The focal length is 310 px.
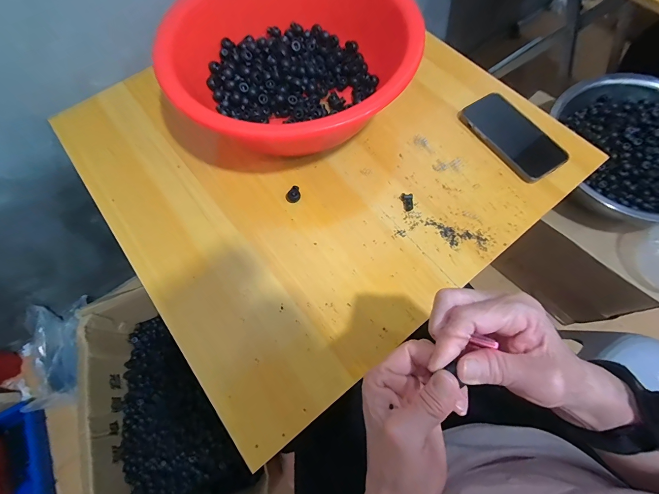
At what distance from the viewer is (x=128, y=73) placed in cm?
53.5

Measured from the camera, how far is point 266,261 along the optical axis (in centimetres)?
39.9

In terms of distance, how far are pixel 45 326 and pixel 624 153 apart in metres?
1.33

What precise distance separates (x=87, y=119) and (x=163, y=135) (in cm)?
13.4

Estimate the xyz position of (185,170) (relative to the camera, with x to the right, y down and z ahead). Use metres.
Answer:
(-0.207, -0.111, 0.454)

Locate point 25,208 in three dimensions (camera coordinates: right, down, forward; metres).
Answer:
(-0.549, -0.069, 0.569)

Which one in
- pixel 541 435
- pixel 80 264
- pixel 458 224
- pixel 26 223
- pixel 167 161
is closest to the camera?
pixel 541 435

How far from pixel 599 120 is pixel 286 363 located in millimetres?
777

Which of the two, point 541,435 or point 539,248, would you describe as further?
point 539,248

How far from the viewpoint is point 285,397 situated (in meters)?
0.34

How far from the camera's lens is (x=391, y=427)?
0.656 ft

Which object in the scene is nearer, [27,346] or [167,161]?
[167,161]

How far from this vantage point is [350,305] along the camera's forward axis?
0.37 meters

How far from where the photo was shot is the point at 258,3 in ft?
1.58

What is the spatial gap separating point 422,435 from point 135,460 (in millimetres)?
755

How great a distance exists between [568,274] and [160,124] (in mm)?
833

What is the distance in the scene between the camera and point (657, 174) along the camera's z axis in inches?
23.74

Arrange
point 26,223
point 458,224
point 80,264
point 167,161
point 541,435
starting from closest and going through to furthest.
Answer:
point 541,435 → point 458,224 → point 167,161 → point 26,223 → point 80,264

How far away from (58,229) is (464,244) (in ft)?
2.53

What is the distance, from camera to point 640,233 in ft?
2.00

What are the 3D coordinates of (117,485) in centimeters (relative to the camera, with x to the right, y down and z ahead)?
(-42.0, 47.3, 62.4)

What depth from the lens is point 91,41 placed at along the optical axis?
0.49m

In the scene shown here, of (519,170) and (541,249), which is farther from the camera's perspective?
(541,249)
